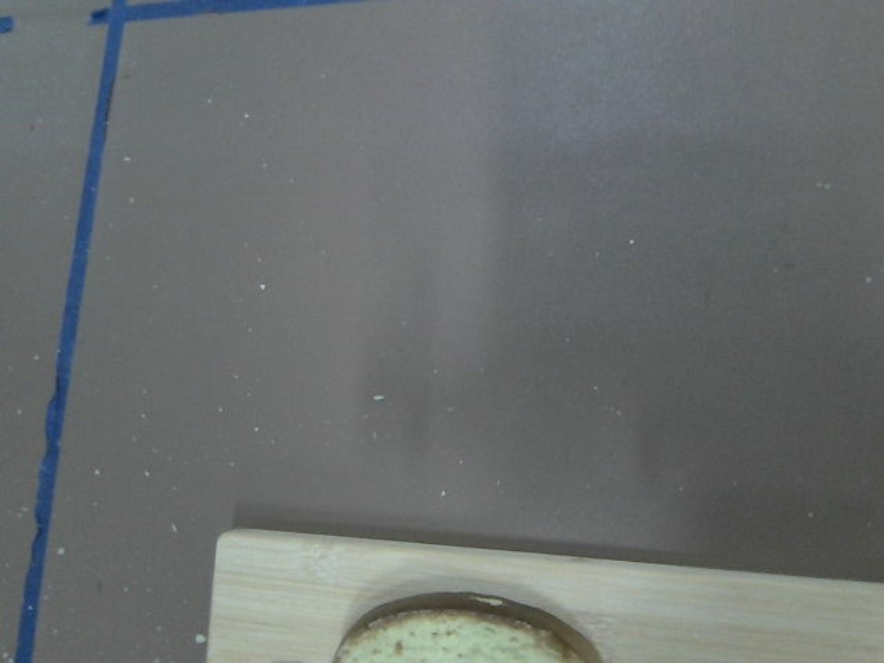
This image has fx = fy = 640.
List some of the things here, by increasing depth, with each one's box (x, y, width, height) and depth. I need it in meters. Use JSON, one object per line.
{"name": "bread slice", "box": [334, 593, 267, 70], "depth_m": 0.238}
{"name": "wooden cutting board", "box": [207, 530, 677, 133], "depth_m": 0.270}

